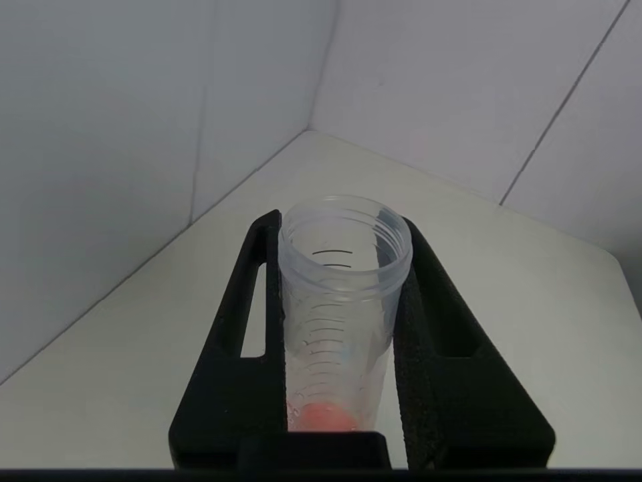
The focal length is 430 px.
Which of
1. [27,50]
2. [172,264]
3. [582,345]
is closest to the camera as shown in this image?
[27,50]

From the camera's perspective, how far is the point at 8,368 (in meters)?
0.318

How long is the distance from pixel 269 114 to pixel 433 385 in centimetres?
58.5

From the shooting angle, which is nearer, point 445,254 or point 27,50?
point 27,50

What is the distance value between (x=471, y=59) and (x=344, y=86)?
8.22 inches

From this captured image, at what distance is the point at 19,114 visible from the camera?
238 mm

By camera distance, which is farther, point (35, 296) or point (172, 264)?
point (172, 264)

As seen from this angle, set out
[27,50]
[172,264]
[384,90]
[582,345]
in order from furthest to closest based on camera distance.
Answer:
1. [384,90]
2. [582,345]
3. [172,264]
4. [27,50]

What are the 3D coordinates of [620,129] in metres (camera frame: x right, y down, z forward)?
(0.432, -0.161, 0.645)

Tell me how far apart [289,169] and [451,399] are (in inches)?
25.16

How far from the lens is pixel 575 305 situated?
607 mm

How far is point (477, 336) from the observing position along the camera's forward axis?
82mm

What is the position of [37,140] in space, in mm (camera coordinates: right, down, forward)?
(-177, -63, 258)

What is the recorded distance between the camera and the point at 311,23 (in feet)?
2.005

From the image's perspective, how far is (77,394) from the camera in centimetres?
32.9

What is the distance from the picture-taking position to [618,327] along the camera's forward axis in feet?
1.941

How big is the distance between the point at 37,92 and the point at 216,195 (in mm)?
320

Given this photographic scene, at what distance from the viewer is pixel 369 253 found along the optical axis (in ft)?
0.407

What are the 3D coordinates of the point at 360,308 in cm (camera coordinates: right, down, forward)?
(0.9, 1.6, 10.1)

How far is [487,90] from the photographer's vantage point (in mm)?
678

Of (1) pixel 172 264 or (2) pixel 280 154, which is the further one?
(2) pixel 280 154

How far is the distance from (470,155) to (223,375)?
73.9cm

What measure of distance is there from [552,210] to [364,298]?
74.8 centimetres
